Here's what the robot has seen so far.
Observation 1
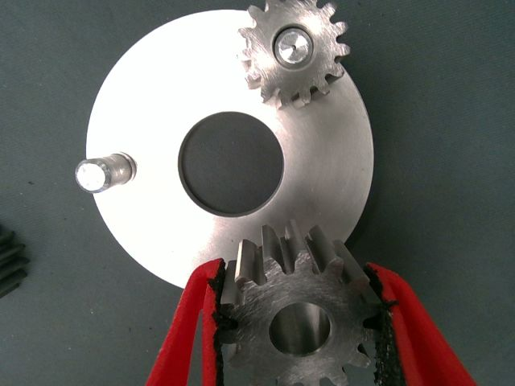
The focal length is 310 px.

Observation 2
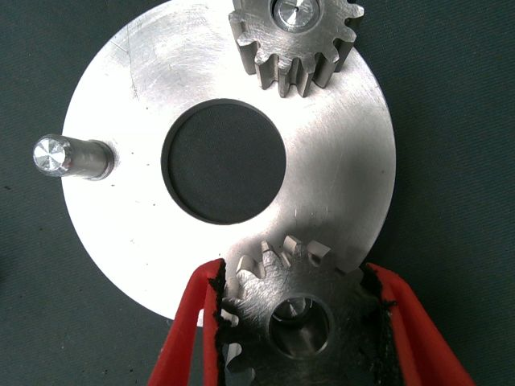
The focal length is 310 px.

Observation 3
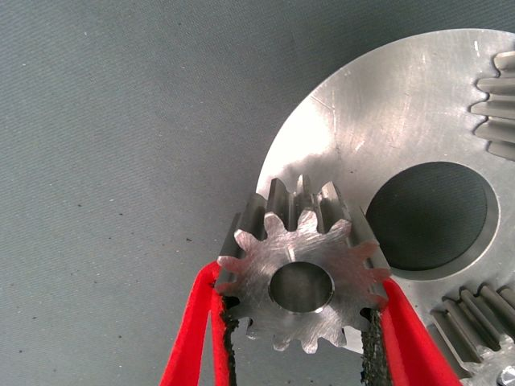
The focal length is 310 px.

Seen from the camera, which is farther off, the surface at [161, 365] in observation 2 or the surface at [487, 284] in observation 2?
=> surface at [487, 284] in observation 2
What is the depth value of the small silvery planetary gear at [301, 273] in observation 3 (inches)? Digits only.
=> 3.1
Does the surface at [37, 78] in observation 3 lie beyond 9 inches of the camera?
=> no
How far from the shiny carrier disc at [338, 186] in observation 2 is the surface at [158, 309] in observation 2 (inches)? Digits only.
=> 3.5
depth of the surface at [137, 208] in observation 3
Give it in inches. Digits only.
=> 5.2
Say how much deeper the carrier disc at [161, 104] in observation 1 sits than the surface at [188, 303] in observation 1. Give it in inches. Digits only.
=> 2.6
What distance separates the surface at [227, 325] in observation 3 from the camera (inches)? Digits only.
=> 3.0
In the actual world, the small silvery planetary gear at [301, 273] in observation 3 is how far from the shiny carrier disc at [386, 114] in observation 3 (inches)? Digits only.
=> 2.5
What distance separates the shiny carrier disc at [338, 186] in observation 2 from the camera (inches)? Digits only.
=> 4.9
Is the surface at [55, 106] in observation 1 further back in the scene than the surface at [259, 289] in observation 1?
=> yes
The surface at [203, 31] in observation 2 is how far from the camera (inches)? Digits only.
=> 4.8
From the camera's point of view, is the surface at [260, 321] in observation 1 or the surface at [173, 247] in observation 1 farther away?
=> surface at [173, 247] in observation 1
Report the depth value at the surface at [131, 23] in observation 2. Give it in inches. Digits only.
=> 4.9
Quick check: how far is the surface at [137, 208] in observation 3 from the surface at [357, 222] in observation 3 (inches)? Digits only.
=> 3.7
